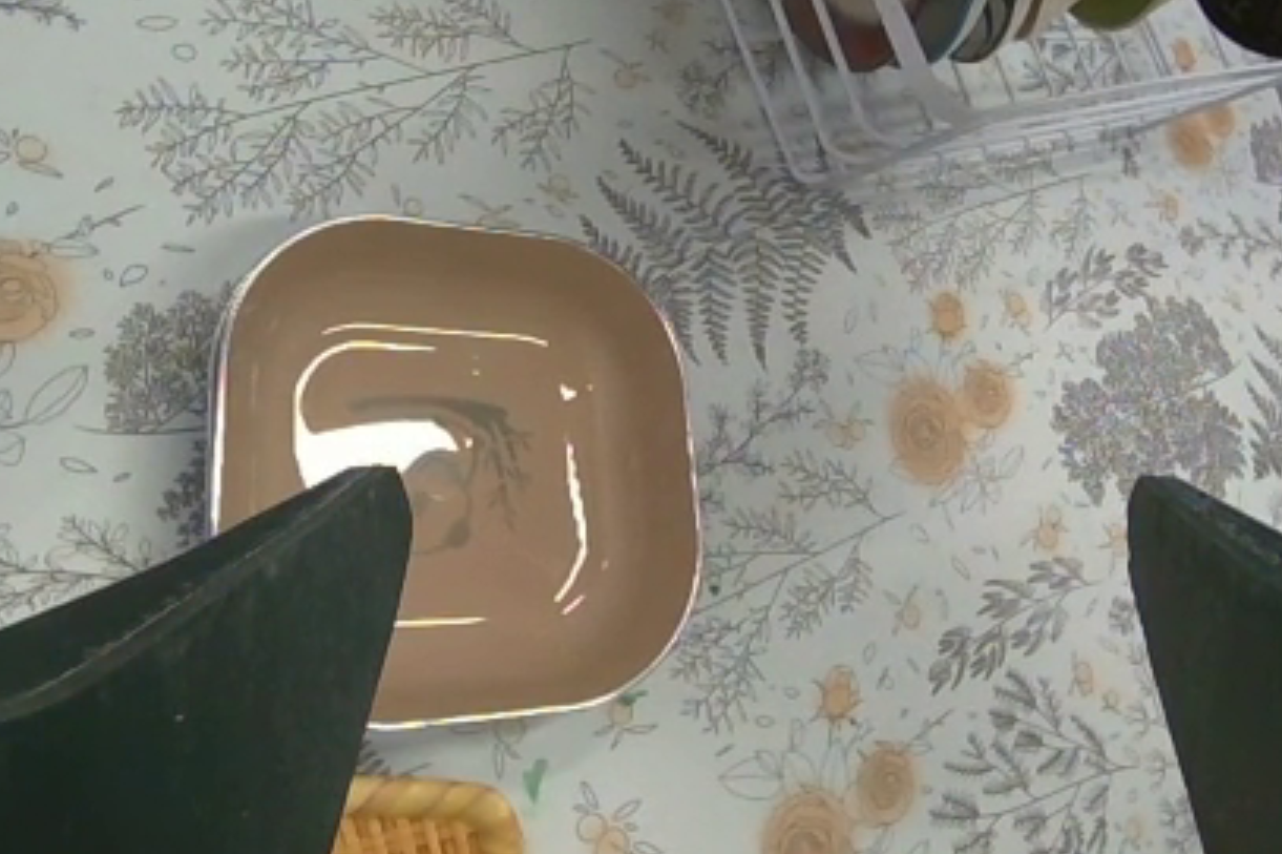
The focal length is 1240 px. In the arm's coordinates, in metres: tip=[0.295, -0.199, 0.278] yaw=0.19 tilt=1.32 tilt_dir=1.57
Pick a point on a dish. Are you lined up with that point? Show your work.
Dish: pixel (489, 363)
Where the gripper would land if lowered straight down: (229, 685)
Gap right in the picture ≈ 0.060 m
Gap up in the picture ≈ 0.105 m
Picture right, in the arm's axes = (cos(yaw), sin(yaw)) = (cos(0.19), sin(0.19)) = (0.982, 0.189)
Picture up, in the arm's axes = (-sin(yaw), cos(yaw)) = (-0.189, 0.982)
Move = gap right * picture right + gap up * picture up = 0.060 * (0.982, 0.189) + 0.105 * (-0.189, 0.982) = (0.039, 0.114) m
Goal = tip + move = (0.295, -0.199) + (0.039, 0.114) = (0.334, -0.085) m
Distance to move = sqrt(0.039^2 + 0.114^2) = 0.120 m
Lined up (within 0.02 m)? 0.120 >= 0.02, so no
